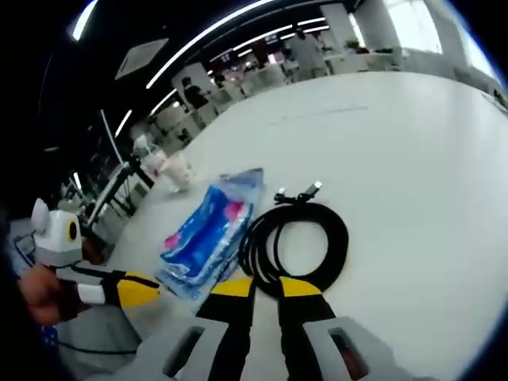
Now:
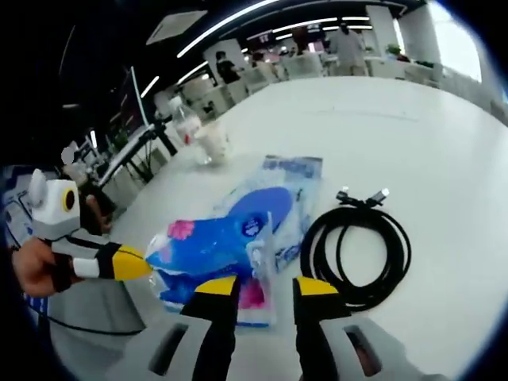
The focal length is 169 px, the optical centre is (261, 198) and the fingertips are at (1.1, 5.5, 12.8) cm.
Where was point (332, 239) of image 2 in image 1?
[270, 239]
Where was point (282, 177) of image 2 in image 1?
[232, 191]
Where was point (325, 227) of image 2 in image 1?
[263, 228]
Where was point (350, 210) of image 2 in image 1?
[287, 208]
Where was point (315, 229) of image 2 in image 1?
[254, 232]
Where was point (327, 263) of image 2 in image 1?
[269, 261]
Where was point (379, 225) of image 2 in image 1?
[316, 216]
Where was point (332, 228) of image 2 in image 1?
[272, 228]
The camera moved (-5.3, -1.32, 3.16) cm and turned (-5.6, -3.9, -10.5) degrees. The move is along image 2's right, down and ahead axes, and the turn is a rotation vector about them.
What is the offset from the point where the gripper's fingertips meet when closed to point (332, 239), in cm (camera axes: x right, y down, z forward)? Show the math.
Match in image 1: (270, 239)
Lens distortion: too large to triangulate
Estimated depth ~ 16.1 cm
Right of the camera ~ 7.3 cm
Down from the camera ~ 4.2 cm
From the fingertips = (right, down, depth) - fingertips = (7.3, 4.2, 16.1) - (1.1, 5.5, 12.8) = (6.2, -1.3, 3.3) cm
Would the fingertips close on that exact spot? no
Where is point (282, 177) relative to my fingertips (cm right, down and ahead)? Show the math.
Match in image 1: (232, 191)
Lens distortion: small
Without the rotation = (232, 191) rotated by (5.6, 3.9, 10.5) degrees = (247, 170)
Parallax in x = 247 - 282 = -35 px
Pixels from centre = 247 - 261 = -14 px
Depth = (focal length * move right - pixels from centre * move ahead) / parallax = (169 * (-5.3) - (-14) * 3.16) / (-35) = (-895.7 - (-44.24)) / (-35) = -851.46 / (-35) = 24.3 cm
Right of the camera = (x - centre x) * depth / focal length = (282 - 261) * 24.3 / 169 = 3.0 cm
Down from the camera = (y - centre y) * depth / focal length = (177 - 198) * 24.3 / 169 = -3.0 cm
From the fingertips = (right, down, depth) - fingertips = (3.0, -3.0, 24.3) - (1.1, 5.5, 12.8) = (1.9, -8.5, 11.5) cm
Would the fingertips close on that exact spot? no
